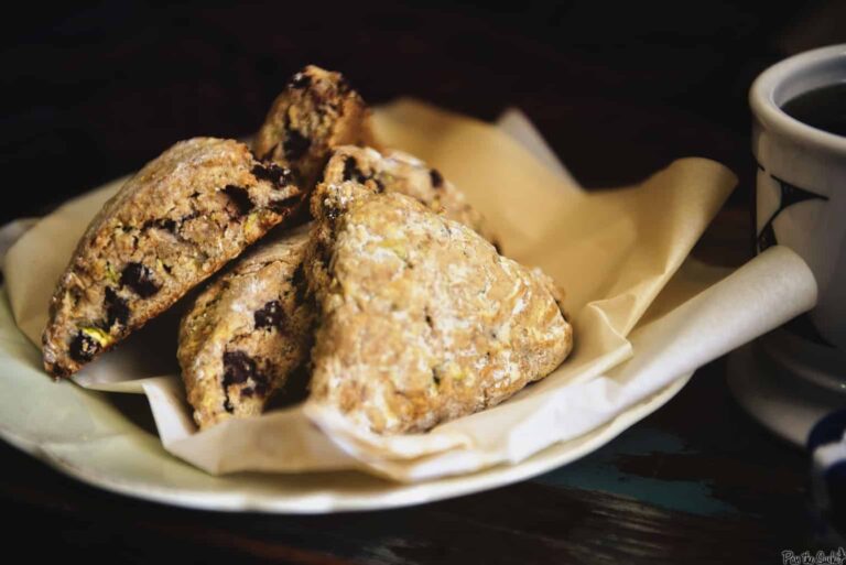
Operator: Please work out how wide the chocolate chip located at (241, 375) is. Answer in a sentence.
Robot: A gripper closing on the chocolate chip located at (241, 375) needs an opening of about 0.4 inches.
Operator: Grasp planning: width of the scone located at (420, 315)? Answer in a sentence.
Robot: The span of the scone located at (420, 315) from edge to edge is 2.8 inches.
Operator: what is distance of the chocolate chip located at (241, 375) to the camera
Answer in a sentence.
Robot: The depth at the chocolate chip located at (241, 375) is 13.7 inches.
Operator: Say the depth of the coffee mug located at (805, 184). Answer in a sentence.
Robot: The range from the camera to the coffee mug located at (805, 184) is 13.5 inches.
